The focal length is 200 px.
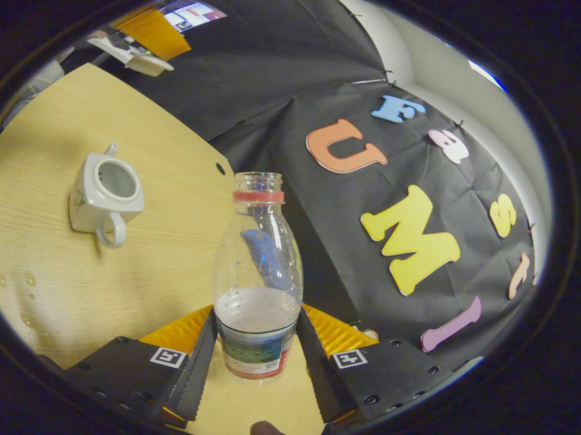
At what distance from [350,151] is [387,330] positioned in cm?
74.6

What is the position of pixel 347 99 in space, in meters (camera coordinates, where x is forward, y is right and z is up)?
(0.730, 0.284, 0.603)

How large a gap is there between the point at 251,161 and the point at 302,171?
0.207 metres

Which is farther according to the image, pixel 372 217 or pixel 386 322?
pixel 372 217

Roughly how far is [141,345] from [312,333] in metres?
0.098

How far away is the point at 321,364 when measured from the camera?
0.073 metres

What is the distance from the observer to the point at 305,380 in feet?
0.981

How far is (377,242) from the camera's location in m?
0.664

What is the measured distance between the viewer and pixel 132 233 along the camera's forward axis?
172 millimetres

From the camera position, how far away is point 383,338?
50.1 centimetres

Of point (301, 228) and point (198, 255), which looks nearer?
point (198, 255)

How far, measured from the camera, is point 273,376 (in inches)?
4.49

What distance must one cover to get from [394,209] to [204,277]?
0.699 meters

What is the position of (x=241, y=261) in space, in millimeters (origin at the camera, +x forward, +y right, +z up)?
(107, -27, -28)

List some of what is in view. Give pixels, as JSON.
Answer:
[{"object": "wooden table", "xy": [53, 260]}, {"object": "water bottle", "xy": [259, 284]}]

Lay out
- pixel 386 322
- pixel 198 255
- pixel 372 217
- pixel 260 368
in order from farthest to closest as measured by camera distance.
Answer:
pixel 372 217 → pixel 386 322 → pixel 198 255 → pixel 260 368

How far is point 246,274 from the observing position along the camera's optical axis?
0.106 m

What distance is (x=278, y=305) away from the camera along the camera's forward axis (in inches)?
4.27
